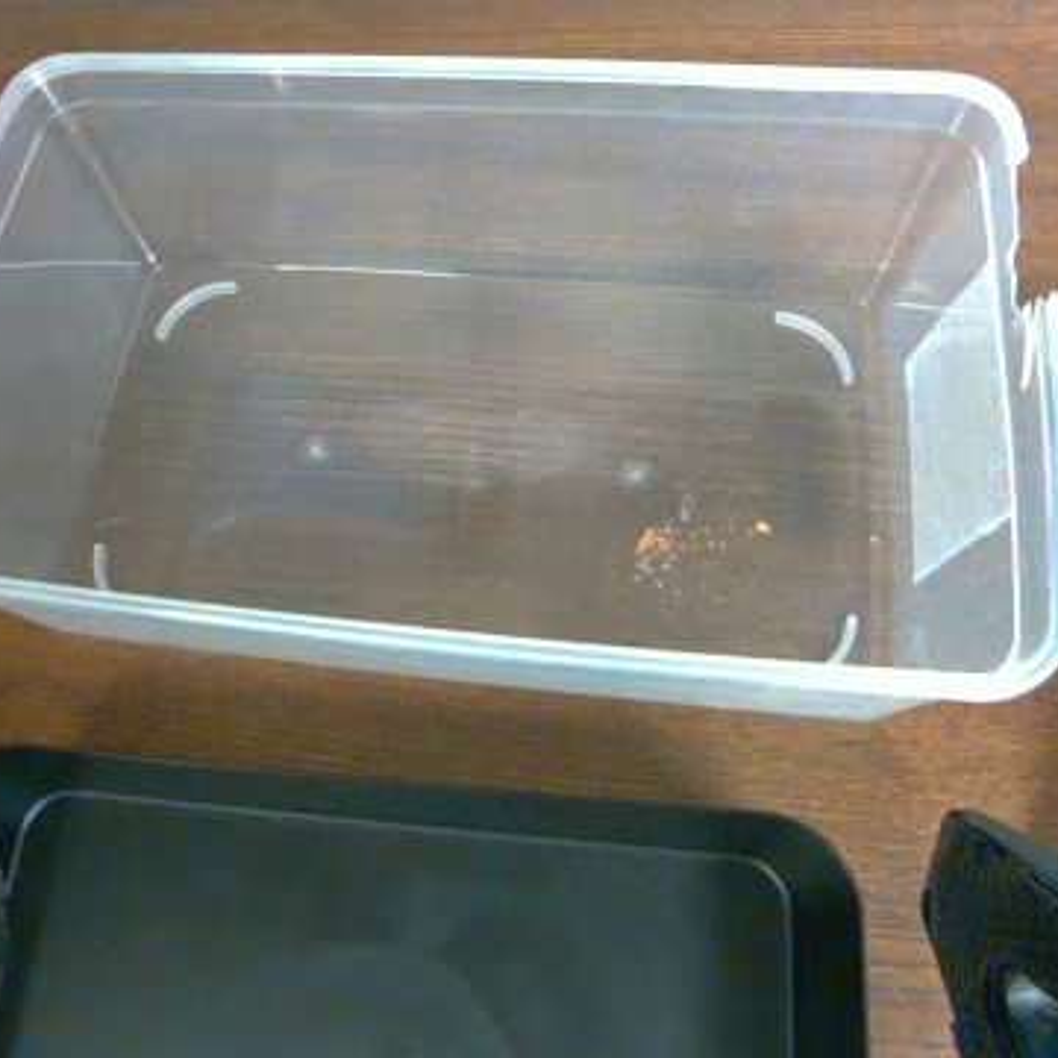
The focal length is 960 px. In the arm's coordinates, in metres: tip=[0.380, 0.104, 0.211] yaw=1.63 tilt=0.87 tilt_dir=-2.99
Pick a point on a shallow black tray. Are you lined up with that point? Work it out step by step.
Shallow black tray: pixel (257, 912)
Going straight down, the gripper lands at: (551, 916)
Error right in the image ≈ -0.092 m
Error up in the image ≈ 0.000 m
Image right, in the arm's axes = (cos(yaw), sin(yaw)) = (cos(1.63), sin(1.63)) = (-0.059, 0.998)
Image up, in the arm's axes = (-sin(yaw), cos(yaw)) = (-0.998, -0.059)
Move = error right × image right + error up × image up = -0.092 × (-0.059, 0.998) + 0.000 × (-0.998, -0.059) = (0.005, -0.092) m
Goal = tip + move = (0.380, 0.104) + (0.005, -0.092) = (0.385, 0.012) m
Length of the move = √(0.005² + (-0.092)²) = 0.092 m
Lined up (within 0.02 m)? 0.092 ≥ 0.02, so no
